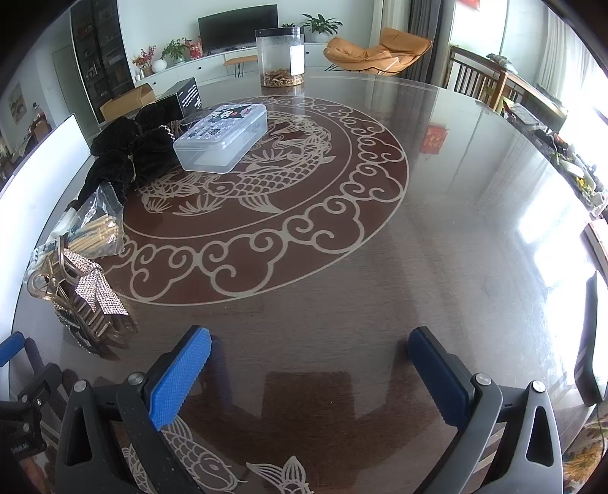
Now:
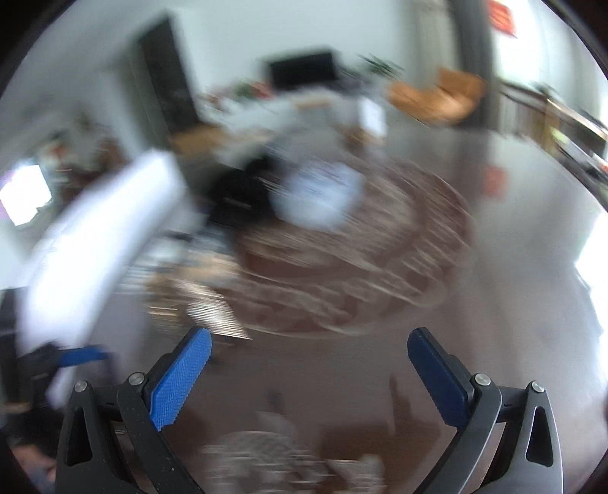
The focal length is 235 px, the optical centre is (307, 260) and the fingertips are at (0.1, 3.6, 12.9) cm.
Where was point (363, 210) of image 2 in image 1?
[277, 151]
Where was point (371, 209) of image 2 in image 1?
[287, 150]
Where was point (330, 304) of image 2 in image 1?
[229, 261]
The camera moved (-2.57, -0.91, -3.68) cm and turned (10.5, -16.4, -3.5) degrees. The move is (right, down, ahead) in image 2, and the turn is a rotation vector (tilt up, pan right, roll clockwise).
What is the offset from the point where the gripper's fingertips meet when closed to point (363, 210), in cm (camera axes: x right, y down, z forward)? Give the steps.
In image 1: (277, 151)
Lens distortion: too large to triangulate
Depth by eye ≈ 26.9 cm
Right of the camera ≈ 6.6 cm
Down from the camera ≈ -6.0 cm
From the fingertips = (right, down, depth) - fingertips = (6.6, -6.0, 26.9) - (0.1, 3.6, 12.9) = (6.5, -9.6, 14.0) cm
Is that point where the fingertips would close? no
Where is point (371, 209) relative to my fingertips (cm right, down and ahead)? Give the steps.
In image 1: (287, 150)
Lens distortion: too large to triangulate
Depth by eye ≈ 26.8 cm
Right of the camera ≈ 7.5 cm
Down from the camera ≈ -6.1 cm
From the fingertips = (right, down, depth) - fingertips = (7.5, -6.1, 26.8) - (0.1, 3.6, 12.9) = (7.4, -9.7, 13.9) cm
Is that point where the fingertips would close? no
